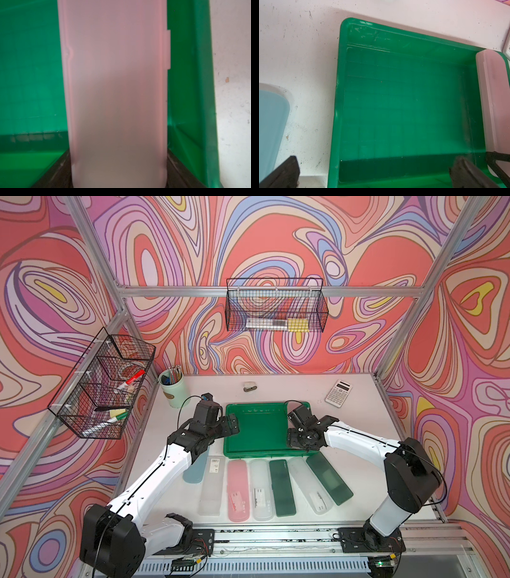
Is the frosted pink pencil case at (496, 107) inside 0.1m of the manipulator's finger tips?
(A) Yes
(B) No
Answer:
B
